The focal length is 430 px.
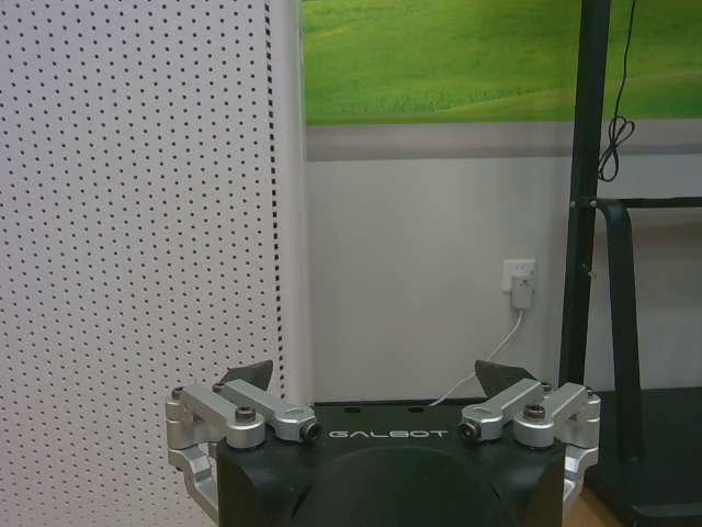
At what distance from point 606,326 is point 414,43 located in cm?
86.0

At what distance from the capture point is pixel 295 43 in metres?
0.556

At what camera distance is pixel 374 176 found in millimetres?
1044

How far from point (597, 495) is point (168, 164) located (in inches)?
37.32

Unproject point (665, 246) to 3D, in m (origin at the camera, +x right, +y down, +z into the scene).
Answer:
(0.796, -0.059, 1.093)

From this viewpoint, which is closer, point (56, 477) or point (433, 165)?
point (56, 477)

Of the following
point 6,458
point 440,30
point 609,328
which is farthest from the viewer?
point 609,328

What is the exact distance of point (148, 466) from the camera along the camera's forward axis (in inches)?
23.10

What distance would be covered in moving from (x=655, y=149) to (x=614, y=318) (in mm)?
515

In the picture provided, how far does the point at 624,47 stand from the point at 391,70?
0.559 m

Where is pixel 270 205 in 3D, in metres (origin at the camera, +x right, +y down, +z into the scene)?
(-0.104, -0.080, 0.540)

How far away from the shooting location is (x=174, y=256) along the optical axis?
54.1 centimetres

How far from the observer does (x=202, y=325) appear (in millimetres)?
557

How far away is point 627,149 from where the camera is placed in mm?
1054

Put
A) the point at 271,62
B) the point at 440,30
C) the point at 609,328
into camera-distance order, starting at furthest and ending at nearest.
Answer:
the point at 609,328
the point at 440,30
the point at 271,62

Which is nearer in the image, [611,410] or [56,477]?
[56,477]

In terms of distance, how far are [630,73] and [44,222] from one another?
1228mm

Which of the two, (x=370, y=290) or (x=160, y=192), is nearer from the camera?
(x=160, y=192)

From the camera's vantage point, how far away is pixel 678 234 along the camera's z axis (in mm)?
1088

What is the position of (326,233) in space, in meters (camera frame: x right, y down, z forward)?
(-0.067, -0.089, 1.063)

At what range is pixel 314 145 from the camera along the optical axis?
3.365 feet

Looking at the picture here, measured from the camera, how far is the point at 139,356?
559 mm

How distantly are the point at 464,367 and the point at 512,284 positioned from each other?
0.247 m
